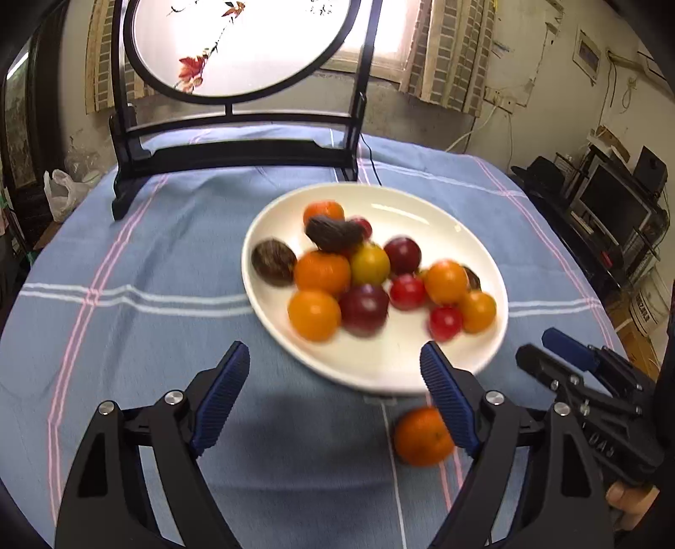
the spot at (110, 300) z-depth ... 7.1 in.
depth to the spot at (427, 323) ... 8.5 in.
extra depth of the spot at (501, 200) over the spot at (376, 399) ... 10.4 in.
